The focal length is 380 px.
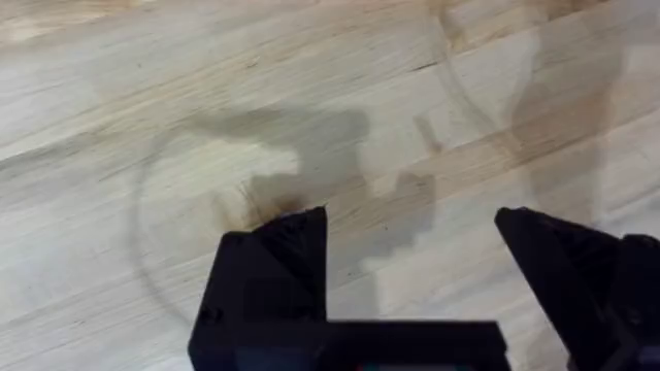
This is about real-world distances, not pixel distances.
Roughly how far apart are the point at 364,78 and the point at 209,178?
18.3 centimetres

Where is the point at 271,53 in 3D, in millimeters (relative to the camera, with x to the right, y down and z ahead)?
(-54, -132, 365)

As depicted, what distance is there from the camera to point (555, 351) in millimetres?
432

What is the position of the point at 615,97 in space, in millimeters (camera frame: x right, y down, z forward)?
(325, -104, 424)

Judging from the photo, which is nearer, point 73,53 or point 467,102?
point 73,53

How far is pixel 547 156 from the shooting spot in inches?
16.36

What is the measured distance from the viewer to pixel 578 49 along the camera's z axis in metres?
0.413

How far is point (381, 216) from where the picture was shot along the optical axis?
39.1 cm

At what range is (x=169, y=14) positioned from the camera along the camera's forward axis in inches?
13.75

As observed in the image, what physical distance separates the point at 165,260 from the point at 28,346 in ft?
0.474

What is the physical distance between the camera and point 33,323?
0.347m

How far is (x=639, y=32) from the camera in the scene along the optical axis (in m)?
0.424

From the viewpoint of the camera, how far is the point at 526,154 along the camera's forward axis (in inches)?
16.19

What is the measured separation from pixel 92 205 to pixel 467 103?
1.263 ft

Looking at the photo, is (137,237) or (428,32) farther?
(428,32)

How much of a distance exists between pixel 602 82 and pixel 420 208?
0.254m

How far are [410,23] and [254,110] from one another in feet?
0.601

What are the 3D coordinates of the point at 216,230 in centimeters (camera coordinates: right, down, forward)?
(-10.8, 4.0, 36.6)

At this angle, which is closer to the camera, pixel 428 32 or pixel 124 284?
pixel 124 284

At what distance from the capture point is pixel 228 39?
35.8 cm

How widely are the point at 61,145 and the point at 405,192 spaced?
13.05 inches
